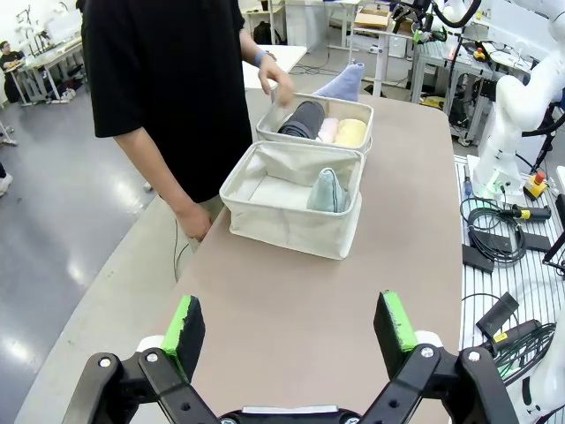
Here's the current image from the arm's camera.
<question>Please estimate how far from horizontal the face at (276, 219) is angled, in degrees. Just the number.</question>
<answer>86</answer>
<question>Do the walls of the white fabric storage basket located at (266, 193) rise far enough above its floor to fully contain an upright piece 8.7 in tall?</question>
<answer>No.</answer>
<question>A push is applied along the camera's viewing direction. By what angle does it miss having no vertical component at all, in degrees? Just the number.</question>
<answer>47</answer>
